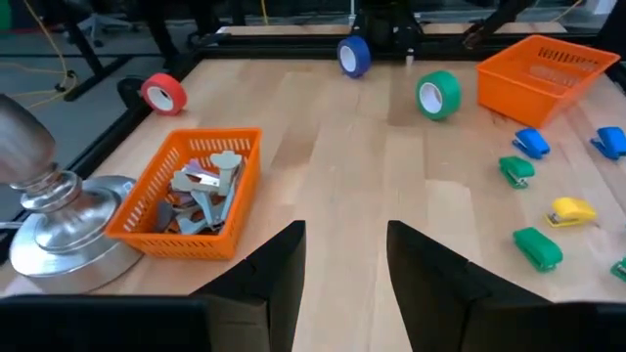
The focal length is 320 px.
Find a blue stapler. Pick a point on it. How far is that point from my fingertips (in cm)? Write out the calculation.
Where the fingertips would meet: pixel (345, 234), depth ≈ 11.0 cm
Blue stapler: pixel (531, 143), depth ≈ 36.9 cm
Ahead = object depth - fingertip depth = 36.9 - 11.0 = 25.9 cm
Right of the fingertips ≈ 24.3 cm
Down from the fingertips ≈ -6.1 cm
Distance = √(ahead² + right² + down²) = √(25.9² + 24.3² + (-6.1)²) = 36.0 cm
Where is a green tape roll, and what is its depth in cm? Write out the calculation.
Position in the image: (437, 89)
Edge pixels: (418, 105), (459, 85)
Size in the image = √((459 - 418)² + (105 - 85)²) = 46 px
Real size ≈ 6.0 cm
Distance from the camera = focal length · real size / size in the image = 320 · 6.0 / 46 = 41.7 cm
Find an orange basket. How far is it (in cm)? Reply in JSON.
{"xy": [190, 145], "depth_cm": 38.1}
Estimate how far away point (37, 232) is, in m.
0.296
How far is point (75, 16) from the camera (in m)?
2.952
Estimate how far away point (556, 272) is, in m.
0.277
